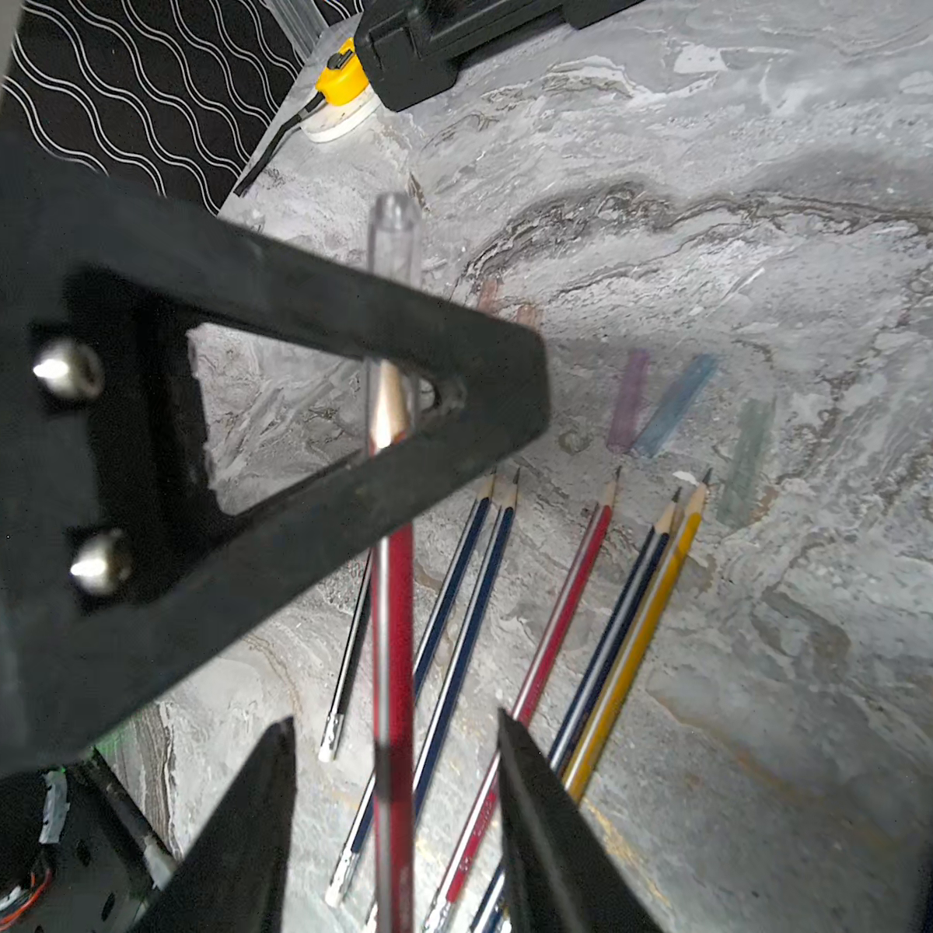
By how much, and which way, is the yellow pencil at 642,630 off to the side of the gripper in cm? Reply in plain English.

The side offset from the fingertips to the yellow pencil at 642,630 works out to 9.0cm right.

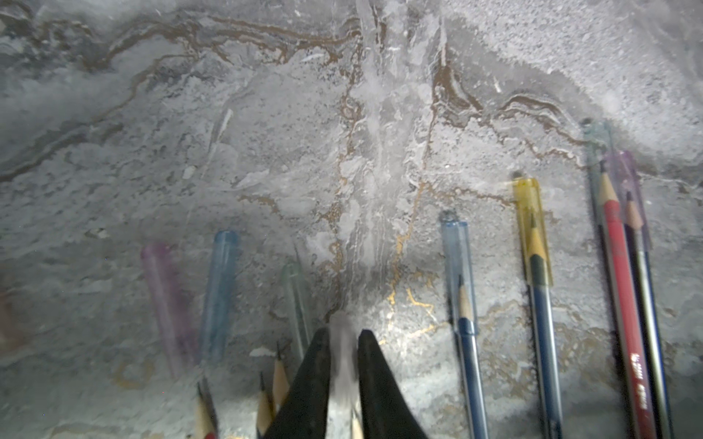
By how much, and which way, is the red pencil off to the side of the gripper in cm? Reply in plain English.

The side offset from the fingertips to the red pencil works out to 13.2cm right.

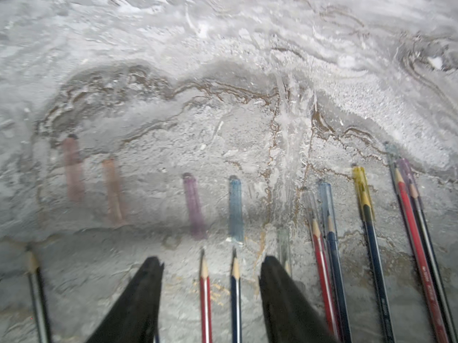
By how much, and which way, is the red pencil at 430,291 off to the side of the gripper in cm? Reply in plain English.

The side offset from the fingertips to the red pencil at 430,291 works out to 18.8cm right.

